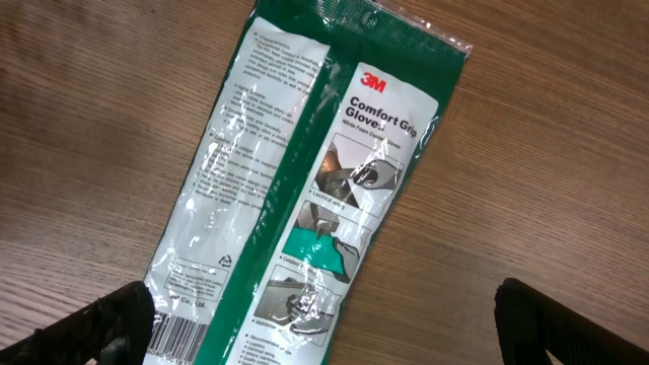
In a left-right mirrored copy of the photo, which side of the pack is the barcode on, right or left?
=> right
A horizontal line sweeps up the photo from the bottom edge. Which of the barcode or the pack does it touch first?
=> the barcode
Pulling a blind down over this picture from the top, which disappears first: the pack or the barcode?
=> the pack
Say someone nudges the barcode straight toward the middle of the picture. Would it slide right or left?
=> right
